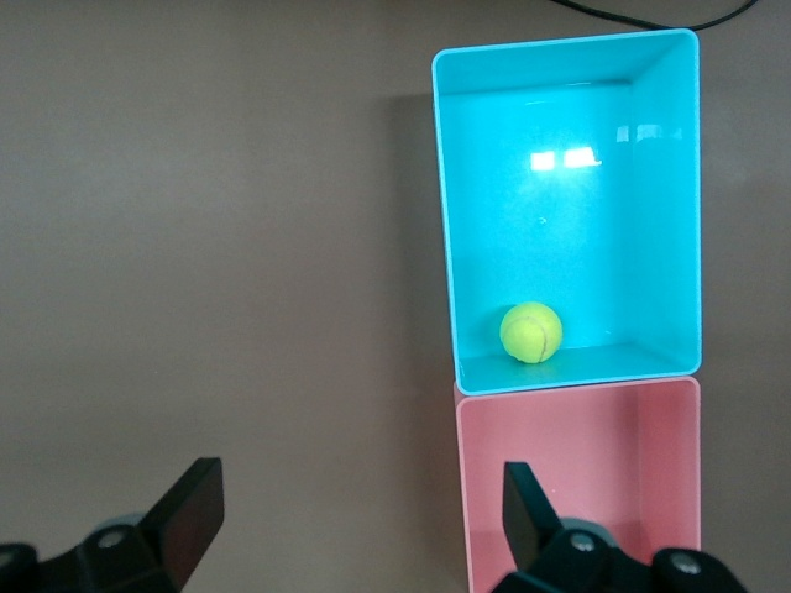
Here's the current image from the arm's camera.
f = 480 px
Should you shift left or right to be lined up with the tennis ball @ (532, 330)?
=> right
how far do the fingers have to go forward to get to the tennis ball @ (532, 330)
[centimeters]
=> 33.5
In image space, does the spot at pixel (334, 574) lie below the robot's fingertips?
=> yes
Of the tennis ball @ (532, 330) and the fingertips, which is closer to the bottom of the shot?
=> the fingertips
